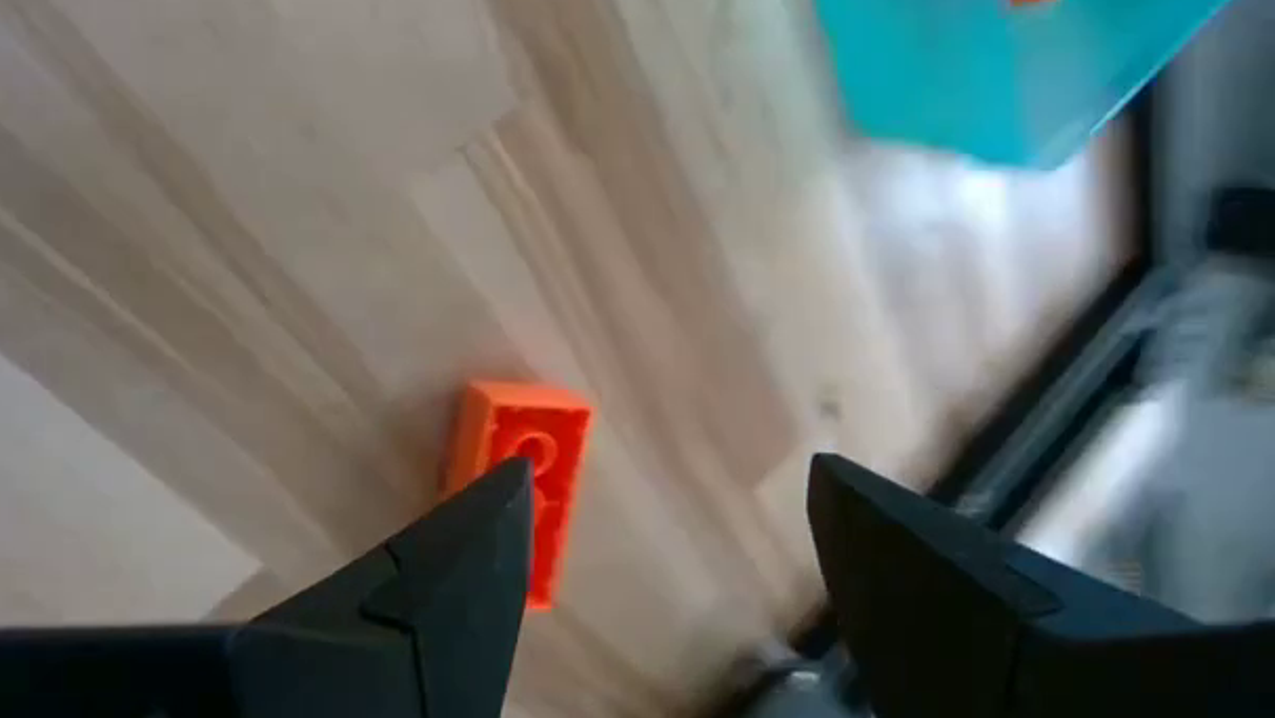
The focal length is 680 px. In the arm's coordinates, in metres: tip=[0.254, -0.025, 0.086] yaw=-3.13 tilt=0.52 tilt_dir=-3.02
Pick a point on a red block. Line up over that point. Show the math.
Red block: at (556, 453)
Going straight down, the gripper lands at: (471, 337)
Offset right in the picture ≈ 0.016 m
Offset up in the picture ≈ -0.031 m
Picture right, in the arm's axes = (cos(yaw), sin(yaw)) = (cos(-3.13), sin(-3.13)) = (-1.000, -0.012)
Picture up, in the arm's axes = (-sin(yaw), cos(yaw)) = (0.012, -1.000)
Move = offset right * picture right + offset up * picture up = 0.016 * (-1.000, -0.012) + (-0.031) * (0.012, -1.000) = (-0.016, 0.031) m
New position = tip + move = (0.254, -0.025) + (-0.016, 0.031) = (0.238, 0.006) m
Length of the move = sqrt((-0.016)^2 + 0.031^2) = 0.035 m
Lined up to begin with (within 0.02 m)? 0.035 >= 0.02, so no
